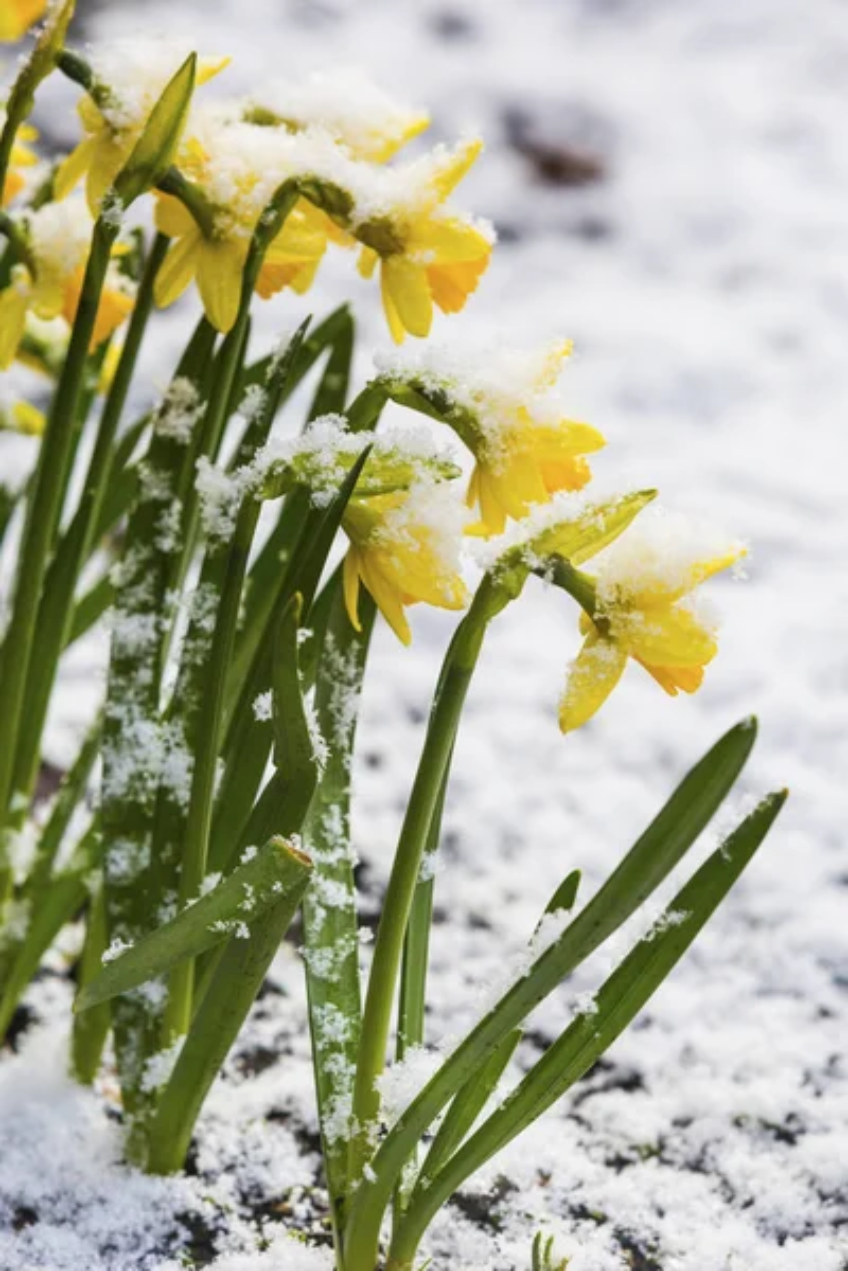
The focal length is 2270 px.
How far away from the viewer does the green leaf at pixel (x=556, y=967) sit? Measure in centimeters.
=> 52.7 centimeters
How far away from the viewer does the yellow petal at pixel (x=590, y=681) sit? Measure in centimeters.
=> 53.4 centimeters
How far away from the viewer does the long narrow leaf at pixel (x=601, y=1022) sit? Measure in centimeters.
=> 56.5 centimeters
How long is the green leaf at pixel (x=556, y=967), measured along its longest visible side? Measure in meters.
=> 0.148 meters
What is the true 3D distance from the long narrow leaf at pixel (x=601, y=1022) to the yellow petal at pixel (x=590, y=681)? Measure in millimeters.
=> 91 millimeters
